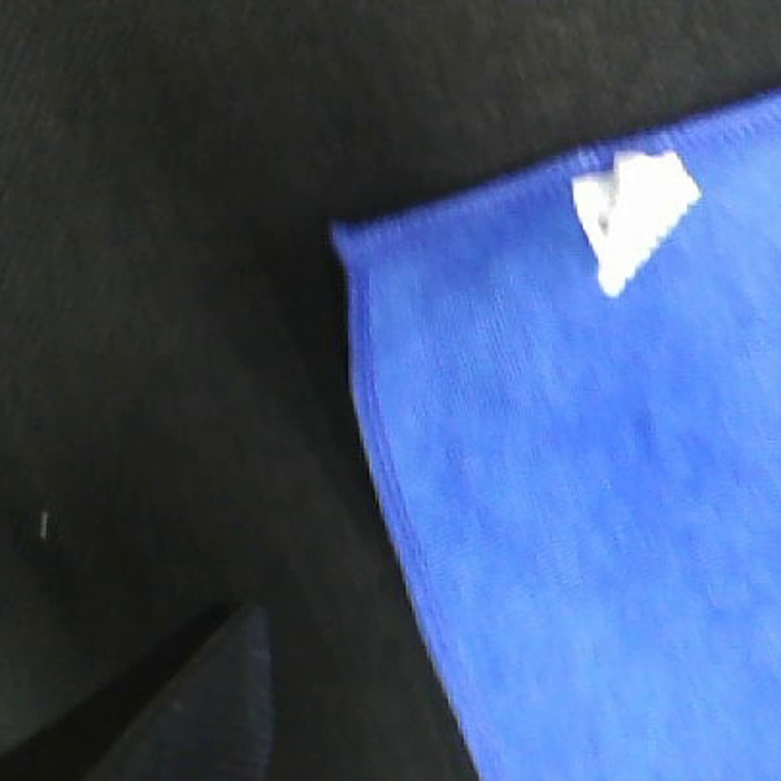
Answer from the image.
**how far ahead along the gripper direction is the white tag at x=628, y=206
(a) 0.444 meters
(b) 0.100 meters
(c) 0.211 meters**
(b) 0.100 meters

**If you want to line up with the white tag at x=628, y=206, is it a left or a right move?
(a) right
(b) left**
(a) right

